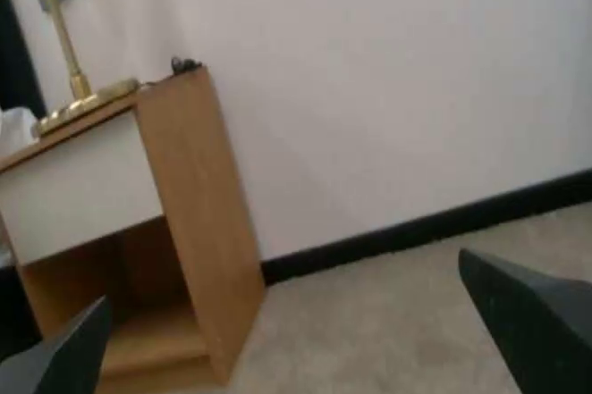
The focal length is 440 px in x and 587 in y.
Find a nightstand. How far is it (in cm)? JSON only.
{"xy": [122, 208], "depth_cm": 77.4}
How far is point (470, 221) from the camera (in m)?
0.91
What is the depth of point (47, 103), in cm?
116.5
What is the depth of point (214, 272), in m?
0.85
